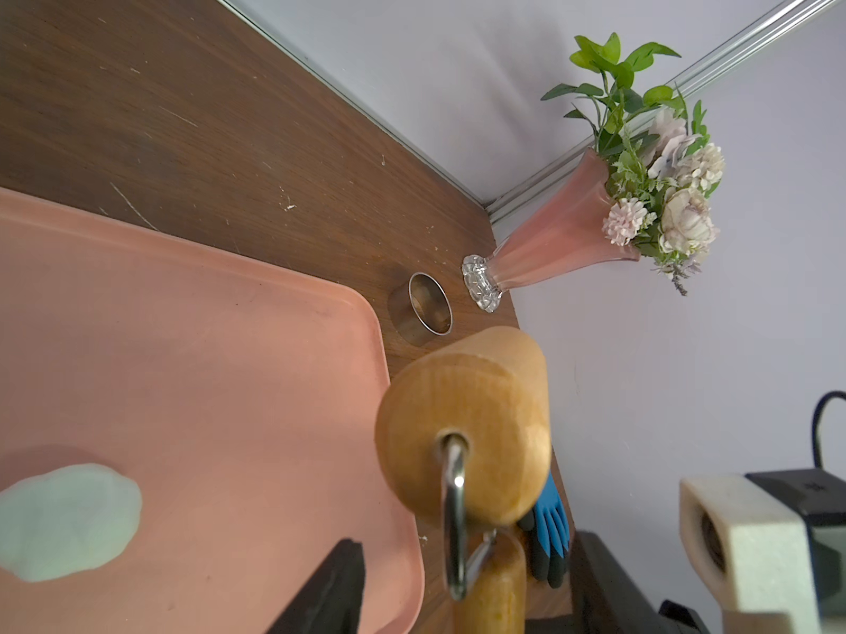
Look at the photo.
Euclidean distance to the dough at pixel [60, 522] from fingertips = 18.0 centimetres
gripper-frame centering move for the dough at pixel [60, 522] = left 16.8 centimetres, then down 4.9 centimetres
